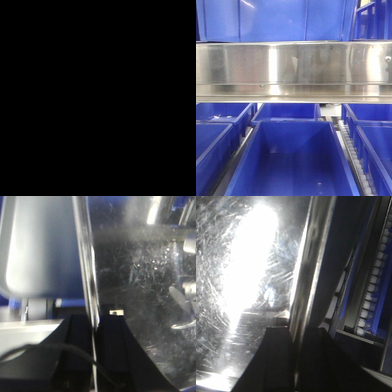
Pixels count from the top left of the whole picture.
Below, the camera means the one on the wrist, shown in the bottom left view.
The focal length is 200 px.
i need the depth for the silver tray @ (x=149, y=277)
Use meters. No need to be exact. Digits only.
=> 0.16
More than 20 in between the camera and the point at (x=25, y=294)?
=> no
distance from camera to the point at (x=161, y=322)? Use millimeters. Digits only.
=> 167
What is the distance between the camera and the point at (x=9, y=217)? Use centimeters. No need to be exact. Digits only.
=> 26
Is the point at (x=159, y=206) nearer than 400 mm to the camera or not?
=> yes
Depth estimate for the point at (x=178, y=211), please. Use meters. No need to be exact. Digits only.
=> 0.21
